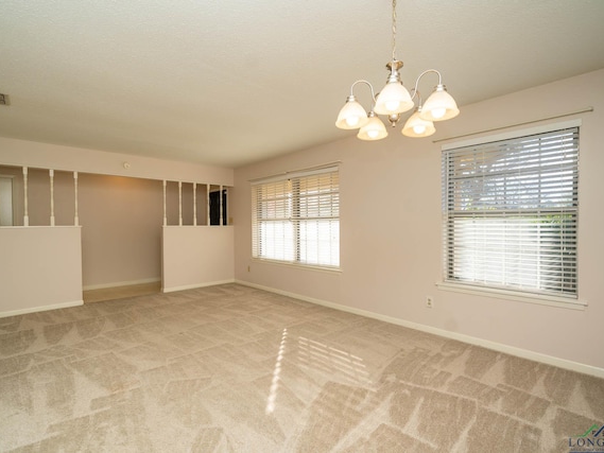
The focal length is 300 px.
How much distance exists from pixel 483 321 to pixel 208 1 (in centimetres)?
357

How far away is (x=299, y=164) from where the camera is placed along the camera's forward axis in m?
5.07

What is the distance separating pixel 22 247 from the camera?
4.33 metres

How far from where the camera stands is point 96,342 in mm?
3256

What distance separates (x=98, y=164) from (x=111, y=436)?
4565 millimetres

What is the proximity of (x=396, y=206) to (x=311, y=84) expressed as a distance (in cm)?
185

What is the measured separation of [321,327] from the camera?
12.2 ft

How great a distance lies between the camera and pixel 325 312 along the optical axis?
4352mm

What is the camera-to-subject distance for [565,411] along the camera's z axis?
203 centimetres

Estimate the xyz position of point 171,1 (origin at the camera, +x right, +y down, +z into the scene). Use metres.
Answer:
(-0.73, -1.27, 1.69)

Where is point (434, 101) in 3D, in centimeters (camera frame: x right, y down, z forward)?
(63, -60, 143)

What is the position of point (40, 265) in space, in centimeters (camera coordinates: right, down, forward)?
(-390, 59, 447)

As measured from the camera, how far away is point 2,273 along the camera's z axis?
419cm

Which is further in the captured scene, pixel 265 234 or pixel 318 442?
pixel 265 234

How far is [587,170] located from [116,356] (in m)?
4.56

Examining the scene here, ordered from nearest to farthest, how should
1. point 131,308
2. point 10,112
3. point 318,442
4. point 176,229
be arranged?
1. point 318,442
2. point 10,112
3. point 131,308
4. point 176,229

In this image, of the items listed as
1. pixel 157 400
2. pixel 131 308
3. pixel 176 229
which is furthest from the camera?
pixel 176 229

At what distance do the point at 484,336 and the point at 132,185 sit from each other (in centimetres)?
688

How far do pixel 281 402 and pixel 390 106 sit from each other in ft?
6.69

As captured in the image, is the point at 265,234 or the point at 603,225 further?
the point at 265,234

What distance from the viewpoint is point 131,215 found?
653 cm

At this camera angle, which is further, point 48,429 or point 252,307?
point 252,307

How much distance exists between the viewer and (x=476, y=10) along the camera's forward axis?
179cm
